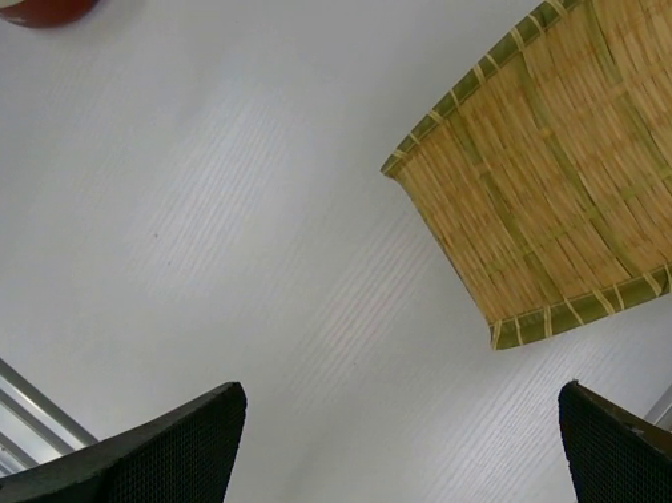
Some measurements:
From the wrist camera view, how far is the fan-shaped woven tray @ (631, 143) from the fingertips? A rough figure will do. approx. 229 mm
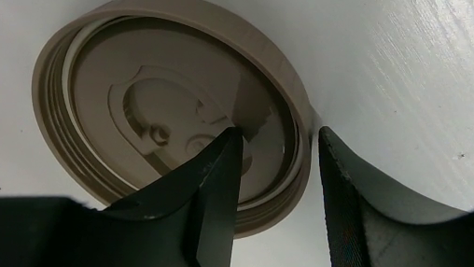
From the wrist camera view, how far is the beige lid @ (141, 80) from the fingertips? A rough figure will do. approx. 58 mm
